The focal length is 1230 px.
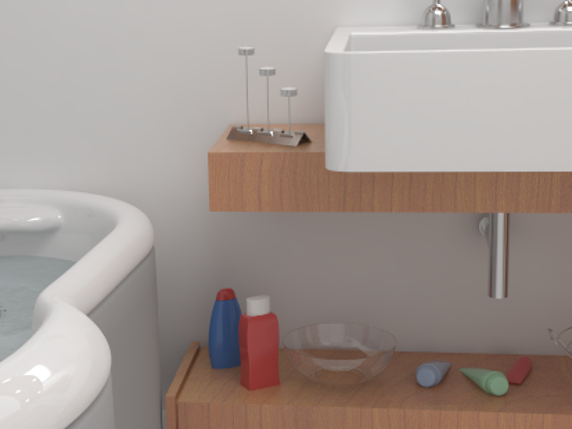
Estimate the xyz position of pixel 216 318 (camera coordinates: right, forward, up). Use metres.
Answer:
(-0.16, 2.77, -0.24)

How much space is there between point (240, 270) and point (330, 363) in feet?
1.32

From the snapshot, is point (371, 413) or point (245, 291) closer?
point (371, 413)

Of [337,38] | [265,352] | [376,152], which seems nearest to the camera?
[376,152]

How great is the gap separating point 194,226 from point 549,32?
35.6 inches

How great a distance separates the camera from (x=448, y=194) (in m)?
2.46

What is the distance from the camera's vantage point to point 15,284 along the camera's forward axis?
255cm

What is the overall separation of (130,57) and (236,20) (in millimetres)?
259

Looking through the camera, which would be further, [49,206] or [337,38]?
[49,206]

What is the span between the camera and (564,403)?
2.60m

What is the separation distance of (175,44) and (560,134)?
0.96 m

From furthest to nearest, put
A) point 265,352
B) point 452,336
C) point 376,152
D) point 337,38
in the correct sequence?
point 452,336, point 265,352, point 337,38, point 376,152

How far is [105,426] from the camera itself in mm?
1578

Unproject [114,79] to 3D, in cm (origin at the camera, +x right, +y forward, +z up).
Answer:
(-40, 282, 31)

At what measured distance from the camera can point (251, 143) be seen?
2573mm

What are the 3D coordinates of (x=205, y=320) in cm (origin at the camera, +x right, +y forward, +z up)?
(-19, 294, -25)

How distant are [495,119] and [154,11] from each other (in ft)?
3.00

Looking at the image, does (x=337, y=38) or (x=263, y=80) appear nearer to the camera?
(x=337, y=38)

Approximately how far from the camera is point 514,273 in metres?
2.85

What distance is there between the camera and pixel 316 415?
8.49ft

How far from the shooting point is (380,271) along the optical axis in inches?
113

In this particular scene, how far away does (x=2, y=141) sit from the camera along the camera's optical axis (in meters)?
2.88

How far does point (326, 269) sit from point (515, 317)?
442 mm
